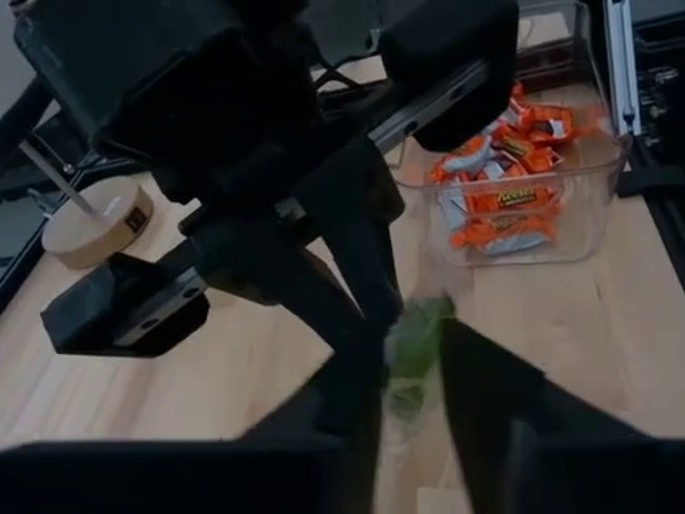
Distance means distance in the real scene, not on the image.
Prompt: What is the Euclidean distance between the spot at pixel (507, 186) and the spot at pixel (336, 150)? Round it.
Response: 0.26 m

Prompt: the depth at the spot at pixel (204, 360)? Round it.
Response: 0.43 m

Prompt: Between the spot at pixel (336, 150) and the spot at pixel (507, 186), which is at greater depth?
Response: the spot at pixel (507, 186)

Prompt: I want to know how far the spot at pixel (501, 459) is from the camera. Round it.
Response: 0.07 m

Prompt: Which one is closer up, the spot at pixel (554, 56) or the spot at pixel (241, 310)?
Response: the spot at pixel (241, 310)

